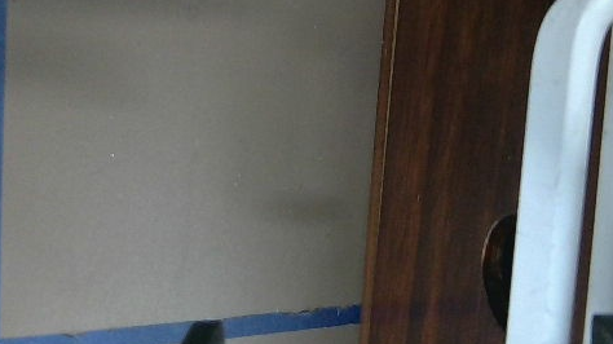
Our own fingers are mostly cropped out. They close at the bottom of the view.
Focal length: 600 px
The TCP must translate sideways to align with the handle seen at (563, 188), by 3.1 cm right.
